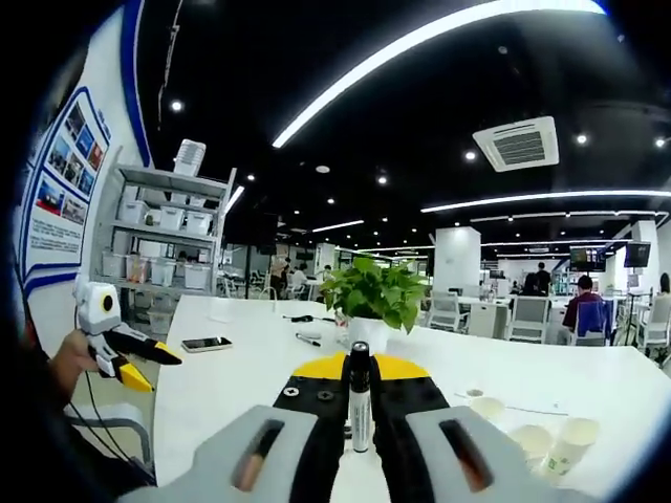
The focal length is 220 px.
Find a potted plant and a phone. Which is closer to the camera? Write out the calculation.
Potted plant: pixel (379, 299), depth ≈ 66.0 cm
Phone: pixel (213, 343), depth ≈ 53.7 cm
Compare the depths: 53.7 < 66.0
Answer: phone
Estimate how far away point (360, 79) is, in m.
1.397
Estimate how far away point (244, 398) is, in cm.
32.4
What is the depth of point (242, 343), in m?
0.630
